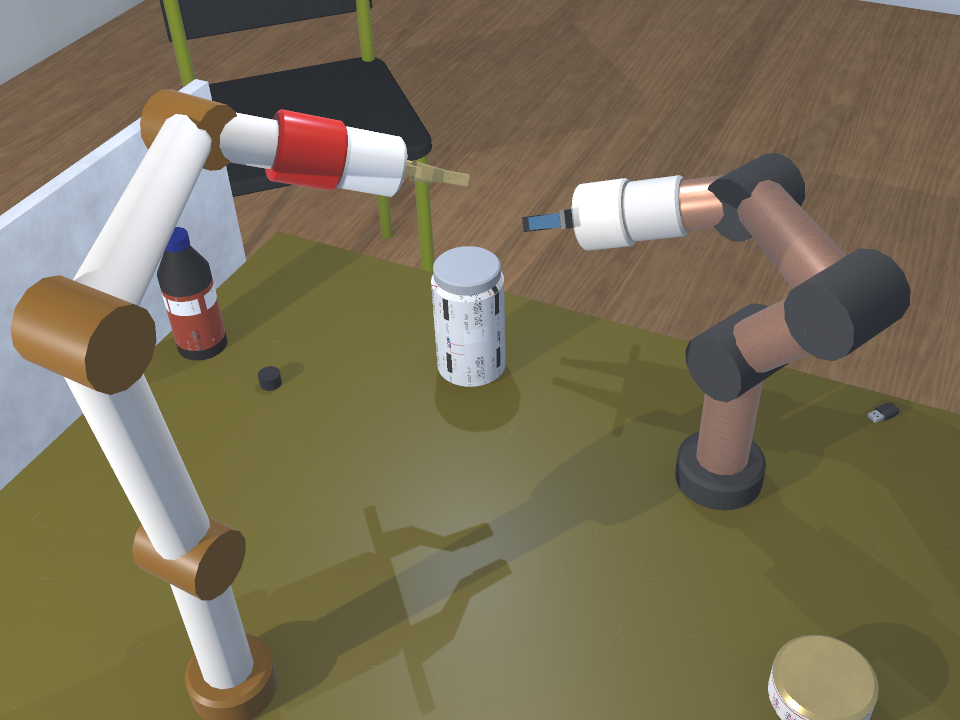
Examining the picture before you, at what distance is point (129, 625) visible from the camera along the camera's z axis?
1.00 m

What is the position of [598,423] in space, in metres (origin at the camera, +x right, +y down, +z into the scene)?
(0.129, 0.069, 1.175)

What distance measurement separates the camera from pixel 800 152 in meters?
2.86

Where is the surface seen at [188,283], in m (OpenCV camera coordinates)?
(-0.325, -0.085, 1.204)

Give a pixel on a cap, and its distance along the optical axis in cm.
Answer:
(269, 378), 122.4 cm

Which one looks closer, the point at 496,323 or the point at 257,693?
the point at 257,693

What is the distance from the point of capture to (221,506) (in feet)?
3.62

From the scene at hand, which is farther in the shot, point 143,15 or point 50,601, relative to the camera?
point 143,15

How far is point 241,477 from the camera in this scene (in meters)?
1.13

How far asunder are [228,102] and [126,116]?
107.8 centimetres

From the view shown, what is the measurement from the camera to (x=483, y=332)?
1.17 metres

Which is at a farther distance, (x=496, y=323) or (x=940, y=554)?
(x=496, y=323)

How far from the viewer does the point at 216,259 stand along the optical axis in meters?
1.50

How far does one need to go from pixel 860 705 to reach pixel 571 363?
20.02 inches

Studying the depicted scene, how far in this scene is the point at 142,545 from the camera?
0.80 meters

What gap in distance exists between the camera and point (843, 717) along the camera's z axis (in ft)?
2.84

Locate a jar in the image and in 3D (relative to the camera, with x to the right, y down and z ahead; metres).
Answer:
[469,316], at (-0.011, -0.046, 1.151)

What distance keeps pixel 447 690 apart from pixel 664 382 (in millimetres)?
454

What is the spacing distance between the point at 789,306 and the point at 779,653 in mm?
295
